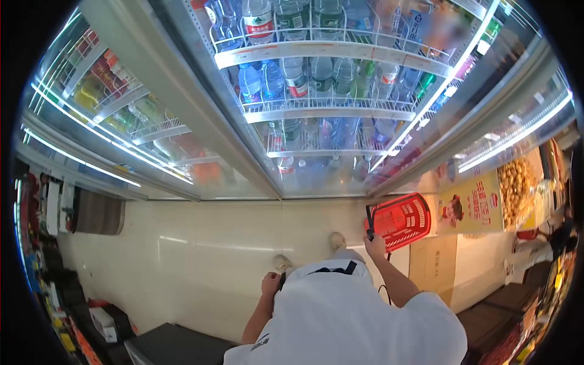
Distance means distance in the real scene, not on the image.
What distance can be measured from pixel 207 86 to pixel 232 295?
6.110 ft

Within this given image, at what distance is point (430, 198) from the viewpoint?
143.9 centimetres

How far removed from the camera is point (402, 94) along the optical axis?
1.770ft

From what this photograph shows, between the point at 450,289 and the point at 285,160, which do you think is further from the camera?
the point at 450,289

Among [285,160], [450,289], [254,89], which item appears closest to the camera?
[254,89]

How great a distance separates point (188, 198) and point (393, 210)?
1724 mm

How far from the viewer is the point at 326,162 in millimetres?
1126

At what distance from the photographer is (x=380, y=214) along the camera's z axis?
141.7cm

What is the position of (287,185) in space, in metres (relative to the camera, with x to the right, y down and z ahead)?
(-0.077, -0.001, 1.258)

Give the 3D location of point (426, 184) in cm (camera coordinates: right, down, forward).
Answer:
(121.6, -1.4, 147.6)

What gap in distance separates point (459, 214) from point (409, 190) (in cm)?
59.7

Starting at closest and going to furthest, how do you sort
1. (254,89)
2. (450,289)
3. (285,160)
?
1. (254,89)
2. (285,160)
3. (450,289)

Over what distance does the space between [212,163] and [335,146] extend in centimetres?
76.3

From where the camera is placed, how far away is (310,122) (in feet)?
2.890

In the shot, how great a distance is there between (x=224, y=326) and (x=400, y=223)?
1818mm

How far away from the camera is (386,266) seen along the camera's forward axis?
537 mm

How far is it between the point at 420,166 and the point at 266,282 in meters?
0.796

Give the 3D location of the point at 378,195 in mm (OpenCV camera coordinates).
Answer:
(550, 66, 1220)

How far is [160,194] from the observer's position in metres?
1.388

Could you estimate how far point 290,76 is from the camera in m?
0.509

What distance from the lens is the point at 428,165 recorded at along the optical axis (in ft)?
2.111
